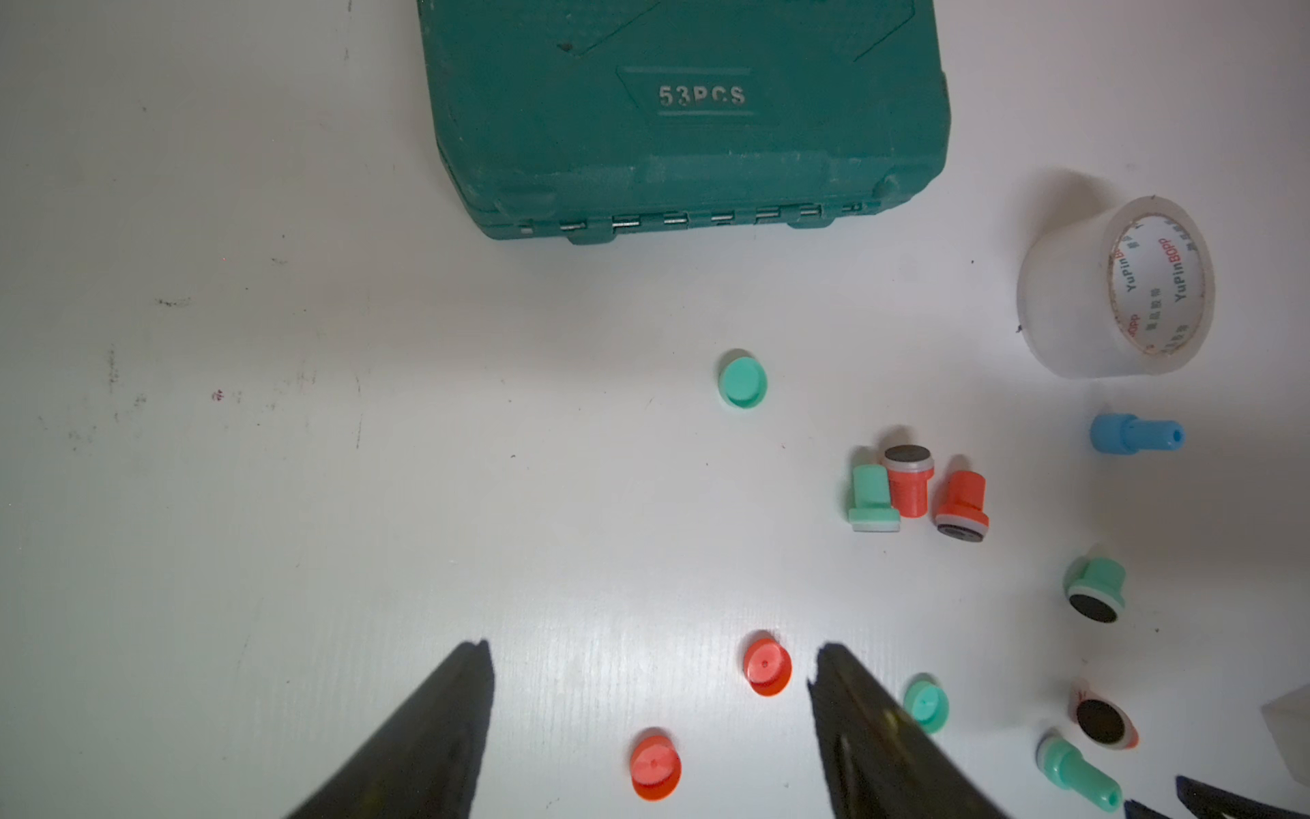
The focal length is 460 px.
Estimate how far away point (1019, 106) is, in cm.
30.8
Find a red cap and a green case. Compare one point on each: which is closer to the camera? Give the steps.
Red cap: at (766, 663), depth ≈ 25.5 cm
Green case: at (621, 115), depth ≈ 19.0 cm
Compare the depths: 19.0 < 25.5
Answer: green case
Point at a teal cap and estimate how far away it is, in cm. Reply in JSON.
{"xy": [744, 382], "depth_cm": 25.5}
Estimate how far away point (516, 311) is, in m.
0.231
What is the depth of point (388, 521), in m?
0.216
